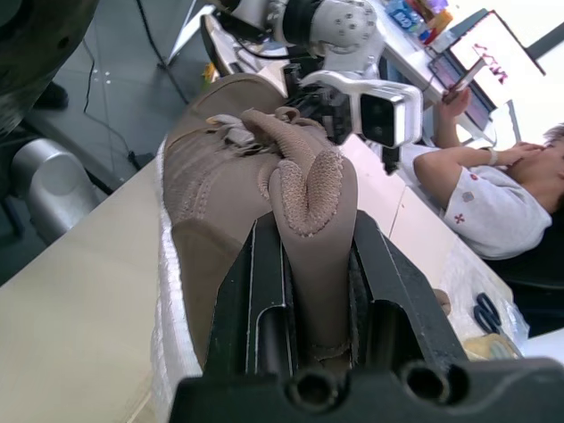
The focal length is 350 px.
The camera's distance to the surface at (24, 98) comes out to 286 millimetres.
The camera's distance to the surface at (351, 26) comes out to 350 millimetres.
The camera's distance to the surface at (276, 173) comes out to 84 millimetres.
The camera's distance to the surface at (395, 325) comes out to 62 millimetres.
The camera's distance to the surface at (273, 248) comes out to 73 millimetres.
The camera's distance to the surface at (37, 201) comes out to 497 millimetres.
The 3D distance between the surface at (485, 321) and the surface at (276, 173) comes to 766 millimetres.
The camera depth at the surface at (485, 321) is 689 millimetres.
